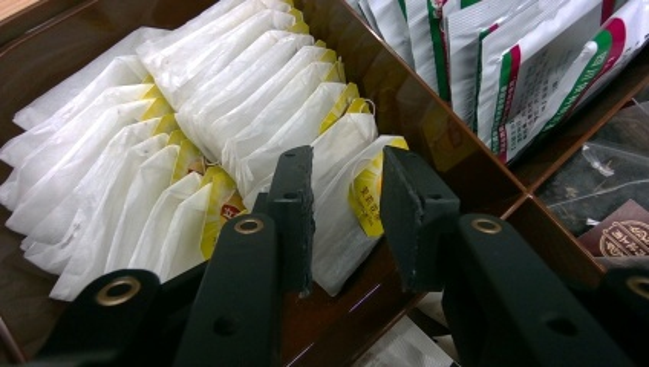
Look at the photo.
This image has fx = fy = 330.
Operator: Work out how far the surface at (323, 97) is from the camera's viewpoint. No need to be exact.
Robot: about 12 centimetres
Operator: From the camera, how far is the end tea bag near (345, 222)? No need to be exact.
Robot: about 12 centimetres
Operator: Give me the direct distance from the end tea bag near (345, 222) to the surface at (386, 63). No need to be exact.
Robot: about 6 centimetres
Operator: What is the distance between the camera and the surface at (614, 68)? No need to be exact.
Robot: about 10 centimetres
